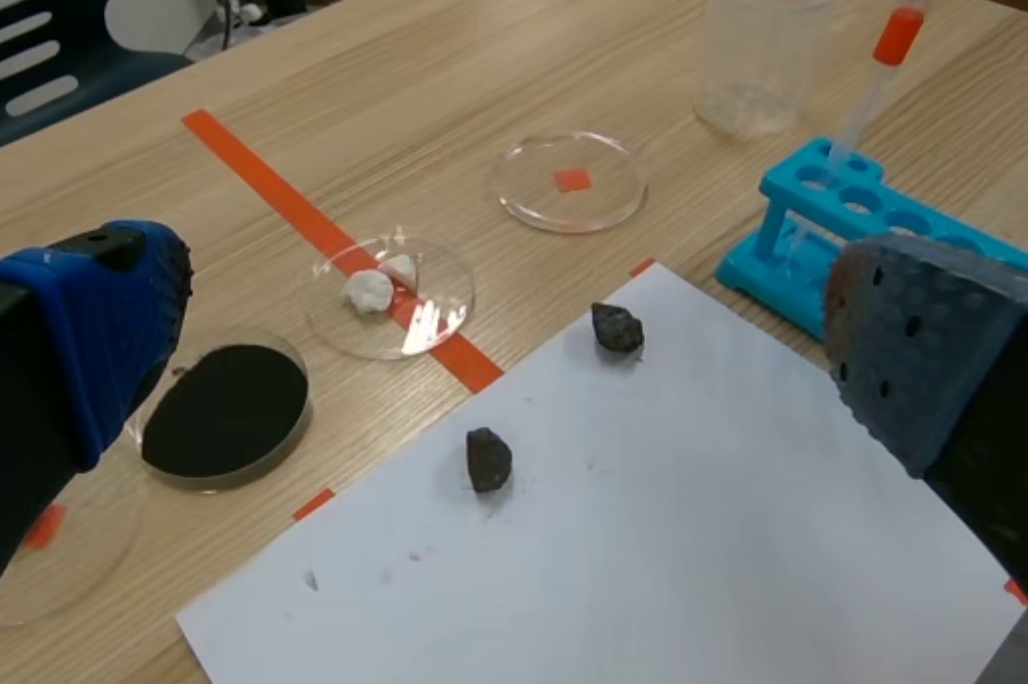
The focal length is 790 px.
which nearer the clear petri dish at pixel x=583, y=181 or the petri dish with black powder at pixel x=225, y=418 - the petri dish with black powder
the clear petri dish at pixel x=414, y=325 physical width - 0.092 meters
